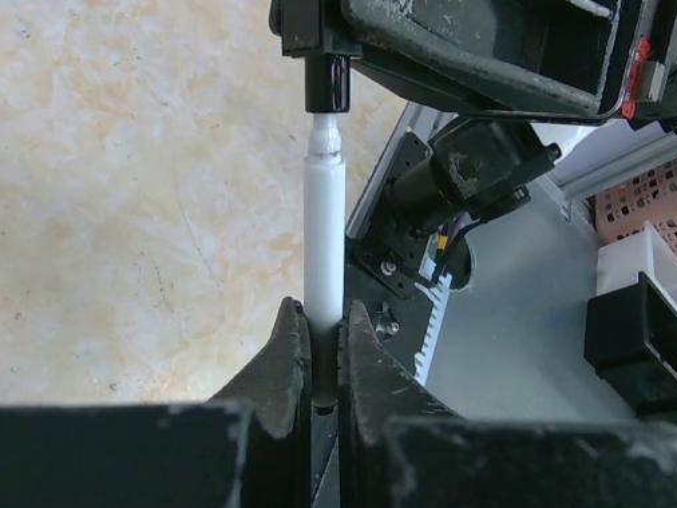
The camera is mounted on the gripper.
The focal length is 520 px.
Q: Checking: how far is the point at (x=143, y=395) from the point at (x=670, y=178) in centimetres?
A: 74.9cm
Q: Estimate the distance between the camera and the point at (x=513, y=145). [centimetres]
A: 40.4cm
Q: Which of these two is further from the camera: the point at (x=162, y=35), the point at (x=143, y=395)?
A: the point at (x=162, y=35)
Q: Looking at this photo, what's the depth of the point at (x=194, y=50) in centimetres?
A: 42.7cm
Q: Is the point at (x=450, y=35) more remote from the camera than the point at (x=670, y=178)?
A: no
Q: What is the distance between the camera and the point at (x=472, y=205) in centimetres?
A: 42.7cm
